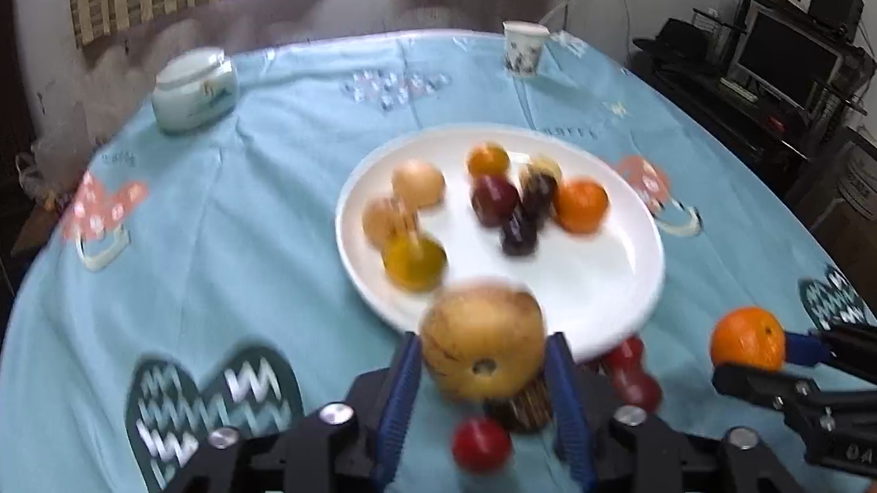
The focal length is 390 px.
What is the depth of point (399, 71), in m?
0.553
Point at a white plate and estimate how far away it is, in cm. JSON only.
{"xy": [595, 287], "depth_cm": 28.9}
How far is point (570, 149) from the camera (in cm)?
37.4
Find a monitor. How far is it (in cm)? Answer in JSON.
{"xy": [781, 56], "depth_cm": 102.4}
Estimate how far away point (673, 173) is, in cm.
43.0
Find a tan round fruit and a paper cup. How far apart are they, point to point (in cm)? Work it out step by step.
Tan round fruit: at (417, 182), depth ≈ 31.2 cm
Paper cup: at (525, 39), depth ≈ 53.9 cm
Gap in the image plane ≈ 29.0 cm
Depth gap = 53.9 - 31.2 = 22.7 cm
Distance = sqrt(gap in the image plane^2 + depth gap^2) = sqrt(29.0^2 + 22.7^2) = 36.8 cm
